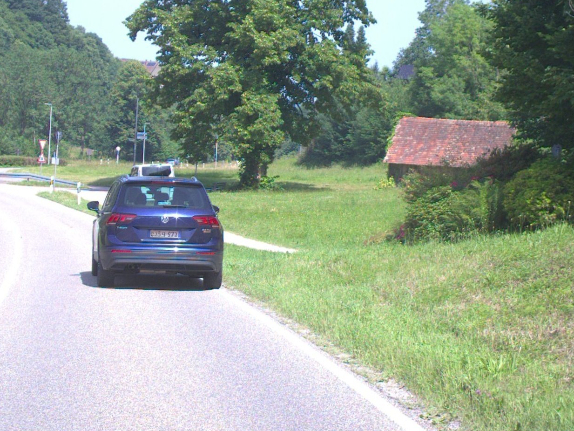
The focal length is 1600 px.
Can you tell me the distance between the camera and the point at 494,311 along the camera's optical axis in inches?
590

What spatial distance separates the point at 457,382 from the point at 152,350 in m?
3.74

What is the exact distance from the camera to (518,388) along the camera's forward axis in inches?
439

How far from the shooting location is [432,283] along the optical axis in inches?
713

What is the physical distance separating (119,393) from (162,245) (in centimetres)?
1027

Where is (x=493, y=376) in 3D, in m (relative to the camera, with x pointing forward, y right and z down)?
(11.50, 1.48, 1.15)

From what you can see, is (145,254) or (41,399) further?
(145,254)

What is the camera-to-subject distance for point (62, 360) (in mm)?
13719

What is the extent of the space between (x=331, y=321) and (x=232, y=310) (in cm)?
245

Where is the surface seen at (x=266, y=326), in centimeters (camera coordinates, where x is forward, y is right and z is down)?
(1731, -23, 120)

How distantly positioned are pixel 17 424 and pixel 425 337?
5.31 meters

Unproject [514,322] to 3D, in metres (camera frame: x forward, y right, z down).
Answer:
(14.35, 2.03, 0.95)

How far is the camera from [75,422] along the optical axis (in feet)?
33.4

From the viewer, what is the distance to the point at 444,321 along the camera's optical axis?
606 inches

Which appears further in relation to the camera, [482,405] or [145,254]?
[145,254]

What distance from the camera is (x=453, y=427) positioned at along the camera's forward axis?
10.5m

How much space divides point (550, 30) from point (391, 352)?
55.9ft

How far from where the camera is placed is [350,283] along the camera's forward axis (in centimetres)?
2057

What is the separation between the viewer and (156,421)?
33.7 feet

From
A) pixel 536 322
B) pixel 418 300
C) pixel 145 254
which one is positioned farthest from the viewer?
pixel 145 254

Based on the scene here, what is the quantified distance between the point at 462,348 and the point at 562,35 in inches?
706

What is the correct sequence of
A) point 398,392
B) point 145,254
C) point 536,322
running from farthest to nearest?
1. point 145,254
2. point 536,322
3. point 398,392

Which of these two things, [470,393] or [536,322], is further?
[536,322]
